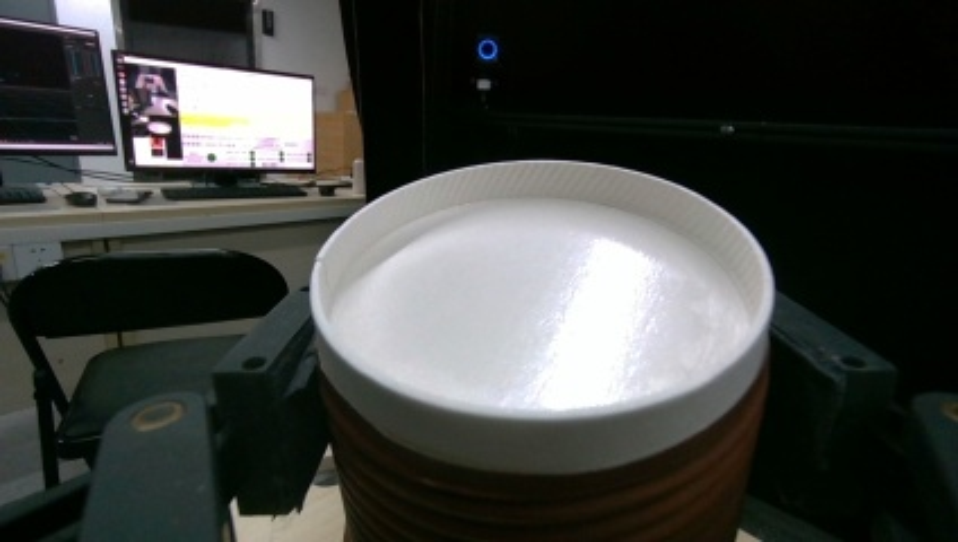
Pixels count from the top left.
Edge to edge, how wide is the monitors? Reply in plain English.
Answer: From the image, the width of the monitors is estimated at 33.9 cm.
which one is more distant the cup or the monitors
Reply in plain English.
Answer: From the camera's viewpoint, the farther of the cup and the monitors is the monitors.
